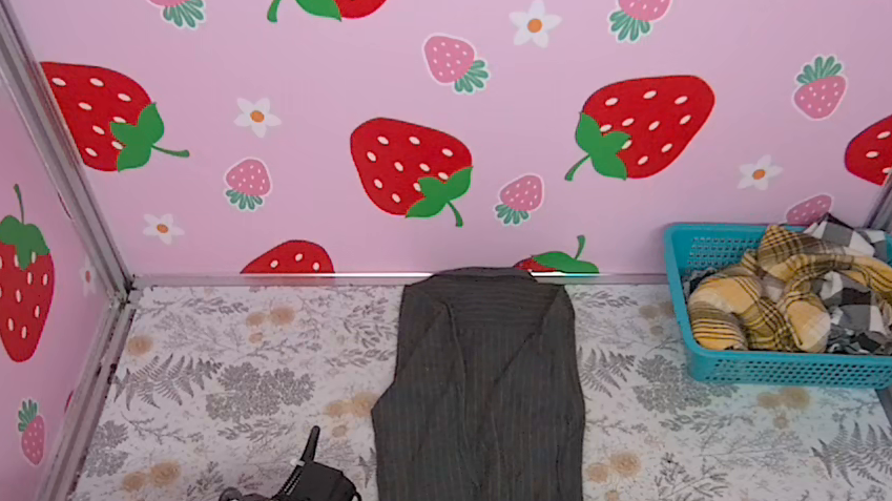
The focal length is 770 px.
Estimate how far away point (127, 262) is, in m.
1.246
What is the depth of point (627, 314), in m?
1.200
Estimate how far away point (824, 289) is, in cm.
108.0
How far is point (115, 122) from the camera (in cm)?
104.5
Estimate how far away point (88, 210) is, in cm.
113.3
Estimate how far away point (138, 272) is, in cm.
126.3
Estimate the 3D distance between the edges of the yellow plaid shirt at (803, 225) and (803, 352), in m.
0.225
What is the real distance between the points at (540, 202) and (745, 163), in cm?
29.8
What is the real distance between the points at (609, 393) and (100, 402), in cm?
73.0
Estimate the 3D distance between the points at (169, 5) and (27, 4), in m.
0.167
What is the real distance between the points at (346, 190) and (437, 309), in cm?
22.4
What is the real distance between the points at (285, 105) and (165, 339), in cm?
39.3
